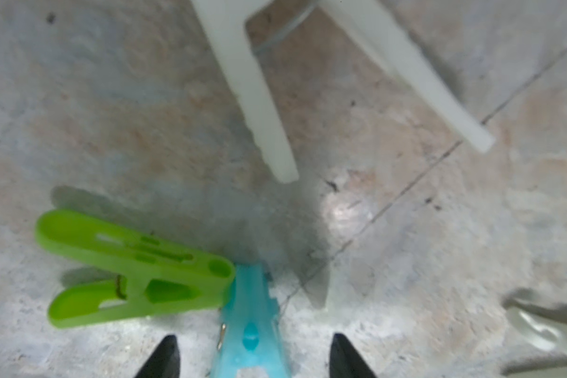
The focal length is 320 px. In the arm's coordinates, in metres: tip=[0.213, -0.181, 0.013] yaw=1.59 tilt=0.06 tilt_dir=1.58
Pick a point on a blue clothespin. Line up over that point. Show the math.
Blue clothespin: at (248, 341)
Going straight down, the gripper lands at: (253, 347)
Offset right in the picture ≈ -0.001 m
Offset up in the picture ≈ 0.009 m
Picture right, in the arm's axes = (cos(yaw), sin(yaw)) = (cos(1.59), sin(1.59)) = (-0.019, 1.000)
Picture up, in the arm's axes = (-sin(yaw), cos(yaw)) = (-1.000, -0.019)
Move = offset right × picture right + offset up × picture up = -0.001 × (-0.019, 1.000) + 0.009 × (-1.000, -0.019) = (-0.009, -0.001) m
Target = tip + move = (0.213, -0.181) + (-0.009, -0.001) = (0.204, -0.182) m
Distance to move = √((-0.009)² + (-0.001)²) = 0.009 m
Lined up to begin with (within 0.02 m)? 0.009 < 0.02, so yes
